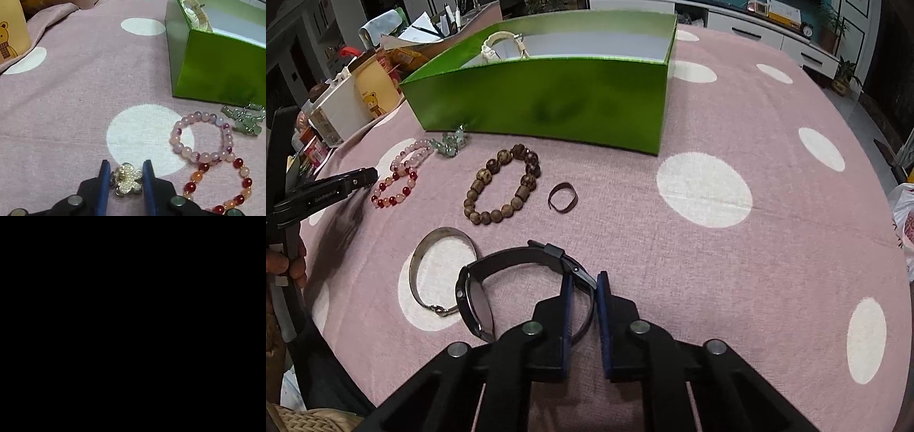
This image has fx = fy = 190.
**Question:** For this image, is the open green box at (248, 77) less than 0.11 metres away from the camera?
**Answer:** no

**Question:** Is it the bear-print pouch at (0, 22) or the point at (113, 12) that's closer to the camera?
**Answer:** the bear-print pouch at (0, 22)

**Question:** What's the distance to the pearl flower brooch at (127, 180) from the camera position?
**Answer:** 0.113 metres

